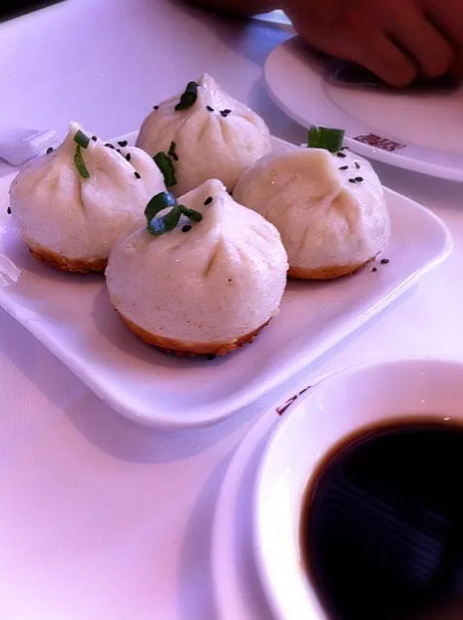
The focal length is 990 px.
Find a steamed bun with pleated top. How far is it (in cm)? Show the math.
Location: (199, 273)
Endpoints: (112, 300), (282, 246)
Size in pixels = √((282 - 112)² + (300 - 246)²) = 178 px
Real size ≈ 5.7 cm
Distance from the camera = focal length × real size / size in pixels = 990 × 5.7 / 178 = 31.7 cm
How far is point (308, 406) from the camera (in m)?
0.254
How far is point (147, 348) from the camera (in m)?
0.322
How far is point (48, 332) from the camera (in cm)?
31.5
